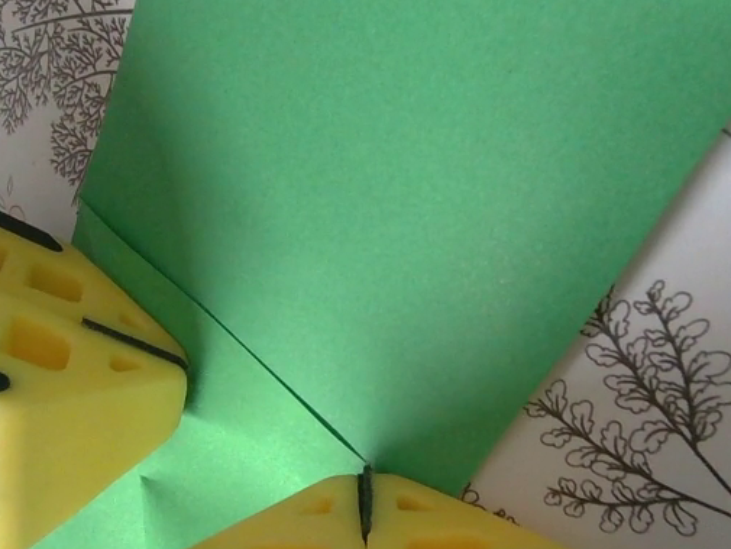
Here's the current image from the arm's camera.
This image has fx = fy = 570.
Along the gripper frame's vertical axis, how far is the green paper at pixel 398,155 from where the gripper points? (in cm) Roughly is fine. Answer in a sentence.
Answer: In the gripper's own frame, the vertical correction needed to align with the green paper at pixel 398,155 is 5cm up.
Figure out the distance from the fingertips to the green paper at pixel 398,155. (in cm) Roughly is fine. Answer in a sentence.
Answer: The green paper at pixel 398,155 sits 6cm from the gripper's fingertips.
